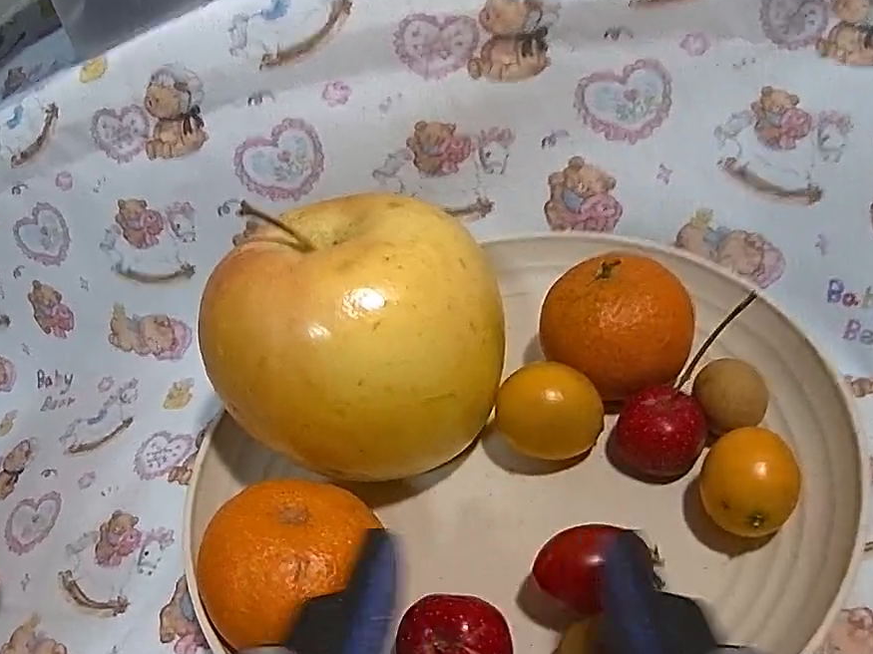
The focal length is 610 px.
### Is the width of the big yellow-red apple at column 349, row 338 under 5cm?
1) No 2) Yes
1)

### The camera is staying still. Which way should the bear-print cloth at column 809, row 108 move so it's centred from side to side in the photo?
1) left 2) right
1)

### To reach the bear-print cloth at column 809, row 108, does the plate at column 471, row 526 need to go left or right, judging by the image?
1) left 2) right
2)

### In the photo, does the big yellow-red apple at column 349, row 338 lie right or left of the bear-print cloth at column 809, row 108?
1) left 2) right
1)

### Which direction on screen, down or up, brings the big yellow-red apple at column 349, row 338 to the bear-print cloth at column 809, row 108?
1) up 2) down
1)

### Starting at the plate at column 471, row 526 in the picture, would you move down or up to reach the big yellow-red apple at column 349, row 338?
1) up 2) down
1)

